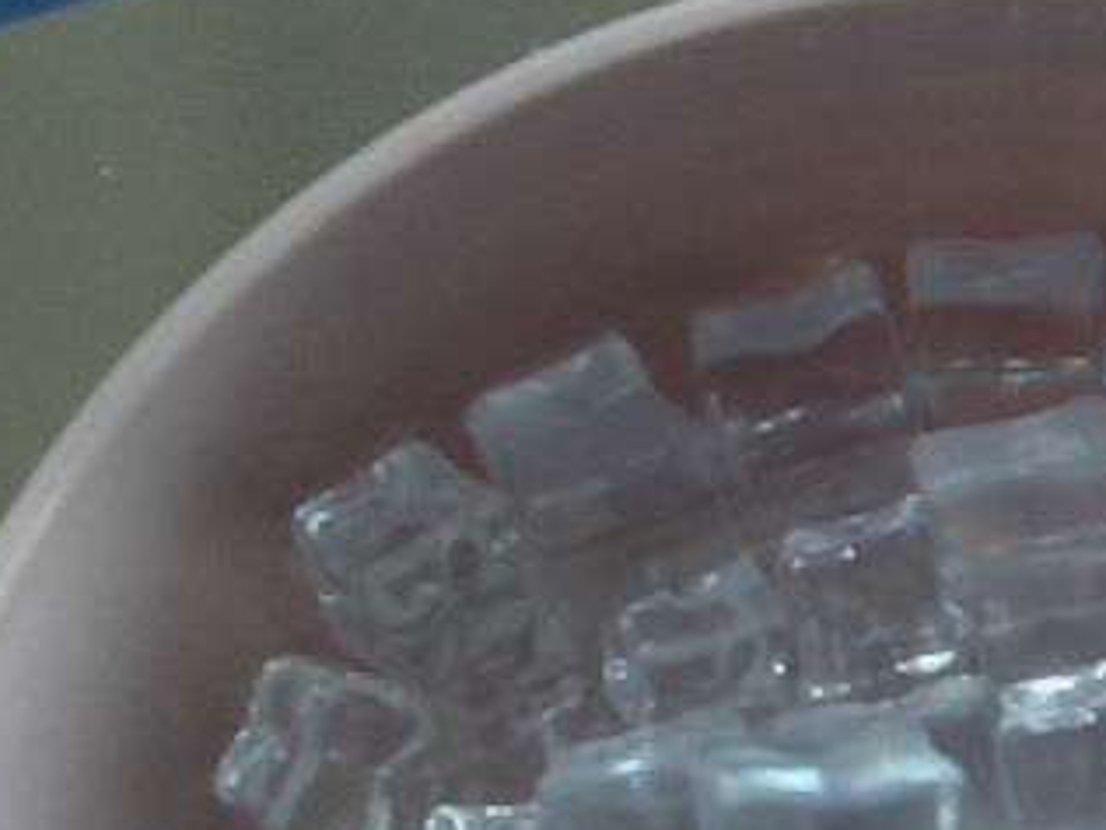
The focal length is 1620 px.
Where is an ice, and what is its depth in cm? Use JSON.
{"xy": [999, 309], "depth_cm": 18.7}
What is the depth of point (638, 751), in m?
0.185
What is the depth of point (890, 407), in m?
0.188
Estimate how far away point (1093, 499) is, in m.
0.181
